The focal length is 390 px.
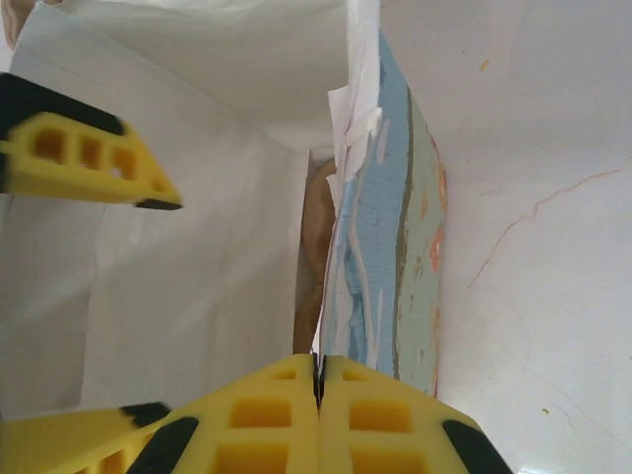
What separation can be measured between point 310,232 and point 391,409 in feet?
0.90

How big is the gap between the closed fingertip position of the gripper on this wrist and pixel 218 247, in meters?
0.20

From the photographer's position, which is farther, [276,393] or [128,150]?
[128,150]

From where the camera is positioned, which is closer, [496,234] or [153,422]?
[153,422]

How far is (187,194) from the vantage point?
0.833 ft

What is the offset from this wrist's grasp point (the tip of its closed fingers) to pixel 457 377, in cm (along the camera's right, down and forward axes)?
(11.7, 8.2, 22.4)

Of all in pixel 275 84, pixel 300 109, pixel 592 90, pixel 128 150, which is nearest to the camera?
pixel 128 150

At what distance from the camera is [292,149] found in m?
0.33

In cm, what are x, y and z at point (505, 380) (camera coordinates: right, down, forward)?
(15.2, 11.4, 30.6)

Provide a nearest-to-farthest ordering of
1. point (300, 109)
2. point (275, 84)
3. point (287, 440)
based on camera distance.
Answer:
point (287, 440) < point (275, 84) < point (300, 109)

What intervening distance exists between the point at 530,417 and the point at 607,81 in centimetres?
27.3

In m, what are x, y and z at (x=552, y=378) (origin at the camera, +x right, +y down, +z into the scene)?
(0.183, 0.109, 0.295)

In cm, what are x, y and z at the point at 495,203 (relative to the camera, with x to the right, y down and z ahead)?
(15.3, -2.8, 32.5)

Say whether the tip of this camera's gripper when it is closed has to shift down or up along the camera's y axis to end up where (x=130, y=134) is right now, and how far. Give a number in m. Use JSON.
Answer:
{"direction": "up", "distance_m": 0.070}

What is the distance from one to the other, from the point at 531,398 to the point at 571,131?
21.5 centimetres

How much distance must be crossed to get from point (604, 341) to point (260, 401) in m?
0.32

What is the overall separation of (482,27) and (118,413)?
0.40m

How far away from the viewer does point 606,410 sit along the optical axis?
281mm

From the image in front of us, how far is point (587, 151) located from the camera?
1.006 ft

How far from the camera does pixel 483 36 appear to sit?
1.135ft

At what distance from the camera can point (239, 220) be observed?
0.29 m

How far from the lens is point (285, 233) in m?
0.33

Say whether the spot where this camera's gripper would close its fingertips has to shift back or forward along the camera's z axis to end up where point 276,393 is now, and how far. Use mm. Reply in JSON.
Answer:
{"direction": "back", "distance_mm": 22}

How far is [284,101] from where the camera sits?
267 mm

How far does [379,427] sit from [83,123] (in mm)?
120

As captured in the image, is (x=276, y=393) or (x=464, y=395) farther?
(x=464, y=395)

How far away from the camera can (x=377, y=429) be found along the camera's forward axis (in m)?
0.07
